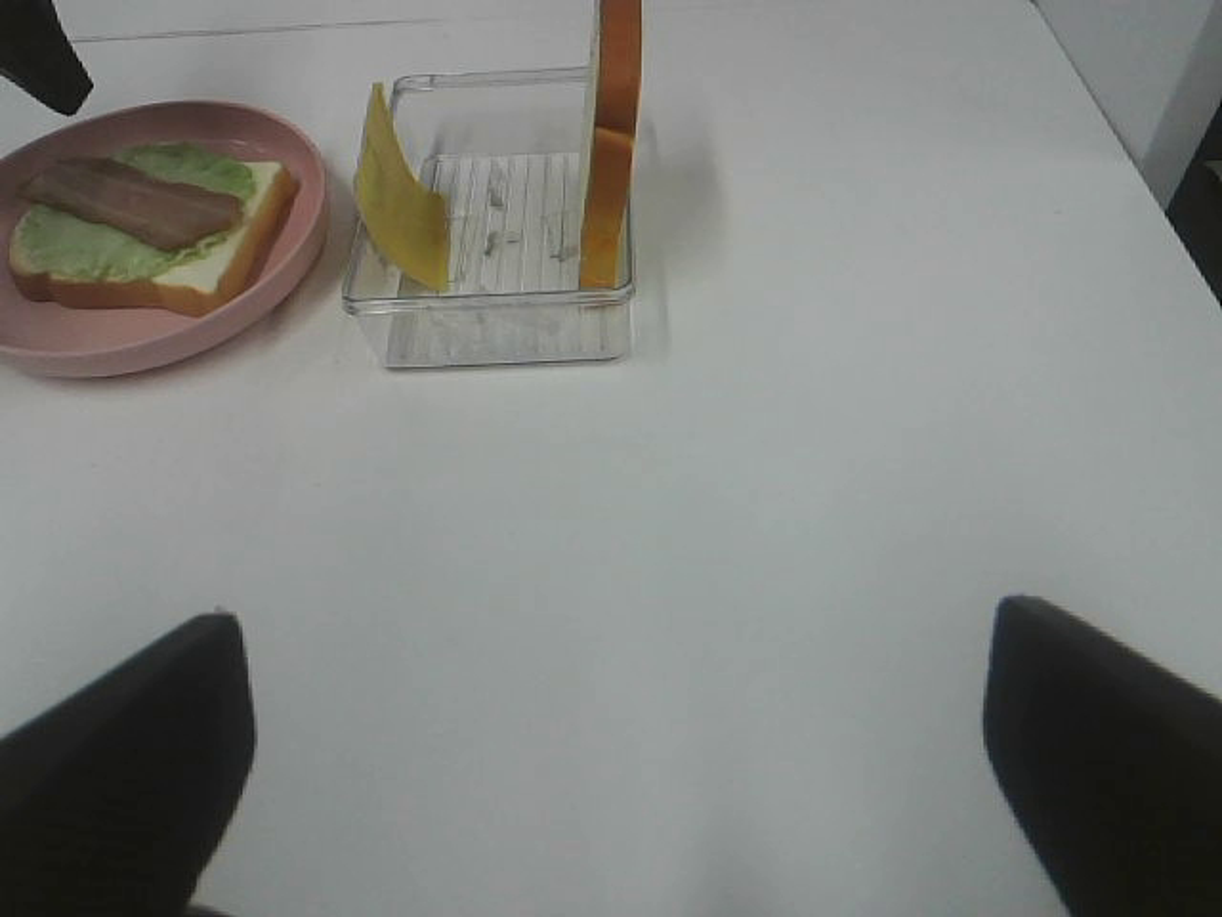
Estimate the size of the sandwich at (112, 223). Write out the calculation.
Actual span ~ 13.2 cm
Edge pixels: (22, 216), (276, 236)
Span in the image = sqrt((276 - 22)**2 + (236 - 216)**2) = 255 px
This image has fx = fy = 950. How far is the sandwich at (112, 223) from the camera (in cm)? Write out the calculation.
Distance from the camera = focal length * actual span / span in the image = 950 * 13.2 / 255 = 49.2 cm
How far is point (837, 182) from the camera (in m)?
0.535
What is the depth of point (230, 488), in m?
0.425
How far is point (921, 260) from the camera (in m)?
0.491
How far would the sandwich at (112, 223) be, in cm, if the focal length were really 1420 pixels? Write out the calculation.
Distance from the camera = focal length * actual span / span in the image = 1420 * 13.2 / 255 = 73.5 cm
